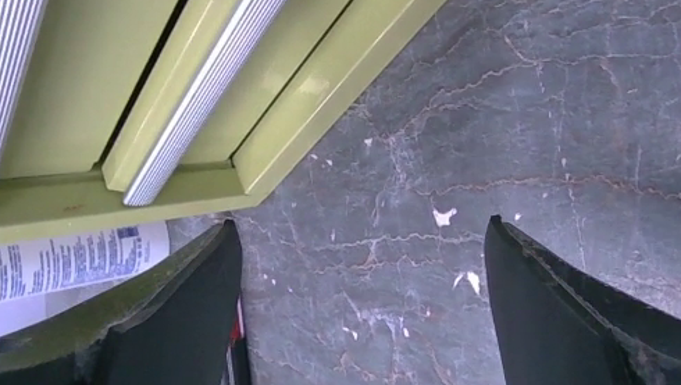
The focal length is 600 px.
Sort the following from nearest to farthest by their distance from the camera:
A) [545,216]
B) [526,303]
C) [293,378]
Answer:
[526,303], [545,216], [293,378]

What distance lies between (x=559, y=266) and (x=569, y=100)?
82mm

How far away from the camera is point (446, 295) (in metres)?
0.220

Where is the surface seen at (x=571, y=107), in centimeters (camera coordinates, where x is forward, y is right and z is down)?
(17.5, 6.9, -2.5)

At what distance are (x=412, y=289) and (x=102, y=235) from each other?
0.696ft

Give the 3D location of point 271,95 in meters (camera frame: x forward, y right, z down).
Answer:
(0.250, -0.028, -0.041)

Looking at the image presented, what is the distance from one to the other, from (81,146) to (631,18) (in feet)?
0.620

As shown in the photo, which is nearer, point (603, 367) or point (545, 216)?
point (603, 367)

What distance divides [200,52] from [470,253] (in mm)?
112

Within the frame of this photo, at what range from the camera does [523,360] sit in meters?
0.113

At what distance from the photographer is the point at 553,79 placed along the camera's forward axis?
0.583 feet

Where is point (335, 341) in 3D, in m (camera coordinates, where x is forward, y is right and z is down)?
(0.273, -0.002, 0.066)

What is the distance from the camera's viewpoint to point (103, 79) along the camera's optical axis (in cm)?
19.6

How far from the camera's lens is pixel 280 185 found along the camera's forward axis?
0.292 metres

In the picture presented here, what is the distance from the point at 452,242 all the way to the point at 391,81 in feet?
0.215

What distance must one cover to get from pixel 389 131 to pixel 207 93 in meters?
0.072

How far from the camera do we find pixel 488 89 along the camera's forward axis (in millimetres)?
196

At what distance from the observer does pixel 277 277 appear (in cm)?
30.2

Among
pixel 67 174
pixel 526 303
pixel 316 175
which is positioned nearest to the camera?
pixel 526 303

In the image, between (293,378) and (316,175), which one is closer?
(316,175)

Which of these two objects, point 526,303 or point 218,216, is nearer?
point 526,303

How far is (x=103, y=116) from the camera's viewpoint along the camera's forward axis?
0.700ft

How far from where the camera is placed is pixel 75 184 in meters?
0.237
